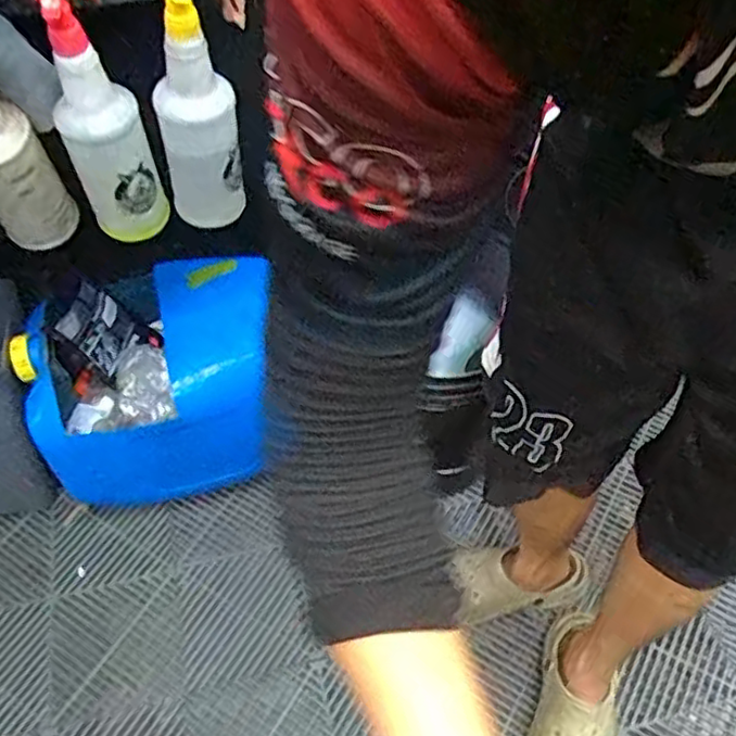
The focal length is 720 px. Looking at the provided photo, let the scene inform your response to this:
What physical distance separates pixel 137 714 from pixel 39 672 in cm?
16.0

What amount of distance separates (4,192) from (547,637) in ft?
2.956

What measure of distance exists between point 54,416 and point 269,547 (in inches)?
14.93

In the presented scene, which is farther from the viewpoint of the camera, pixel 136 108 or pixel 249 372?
pixel 249 372

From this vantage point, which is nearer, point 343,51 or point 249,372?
point 343,51

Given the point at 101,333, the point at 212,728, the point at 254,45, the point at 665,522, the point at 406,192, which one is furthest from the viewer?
the point at 101,333

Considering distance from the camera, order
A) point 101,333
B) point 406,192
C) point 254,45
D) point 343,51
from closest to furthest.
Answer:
point 343,51 → point 406,192 → point 254,45 → point 101,333

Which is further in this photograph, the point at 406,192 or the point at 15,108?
the point at 15,108

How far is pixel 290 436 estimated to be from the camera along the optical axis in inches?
44.06

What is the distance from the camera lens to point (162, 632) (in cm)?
106.0

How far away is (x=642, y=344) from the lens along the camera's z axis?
0.577 metres

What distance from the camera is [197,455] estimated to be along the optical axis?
1031mm

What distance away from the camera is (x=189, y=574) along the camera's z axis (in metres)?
1.108

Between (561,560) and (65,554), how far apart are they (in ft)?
2.548

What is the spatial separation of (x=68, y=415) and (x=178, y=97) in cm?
51.4

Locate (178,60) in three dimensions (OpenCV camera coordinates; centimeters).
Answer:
(-17.9, -28.9, 70.3)

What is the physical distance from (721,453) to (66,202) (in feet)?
2.365

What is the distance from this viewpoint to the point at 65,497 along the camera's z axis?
1190 millimetres

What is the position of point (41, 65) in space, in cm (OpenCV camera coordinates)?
(-31.9, -29.3, 72.4)

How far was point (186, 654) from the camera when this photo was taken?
104.4cm

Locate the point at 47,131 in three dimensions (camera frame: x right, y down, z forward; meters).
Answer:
(-0.322, -0.235, 0.740)

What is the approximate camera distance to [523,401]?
2.217 feet

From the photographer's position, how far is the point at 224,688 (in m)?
1.013
